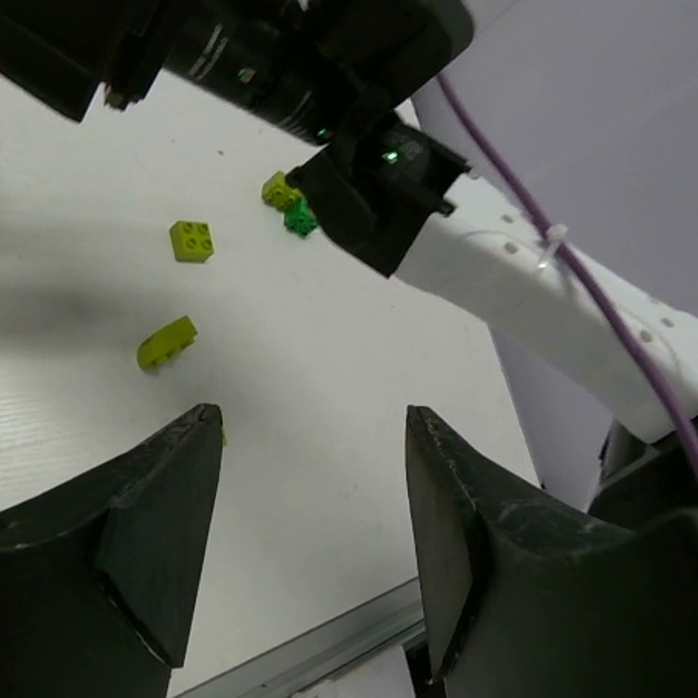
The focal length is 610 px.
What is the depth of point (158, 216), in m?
0.569
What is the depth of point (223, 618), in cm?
48.5
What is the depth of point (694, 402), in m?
0.314
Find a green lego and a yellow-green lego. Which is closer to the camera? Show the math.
Green lego: pixel (294, 224), depth: about 66.8 cm
Yellow-green lego: pixel (192, 240), depth: about 56.1 cm
Compare the depths: 56.1 < 66.8
Closer to the camera: yellow-green lego
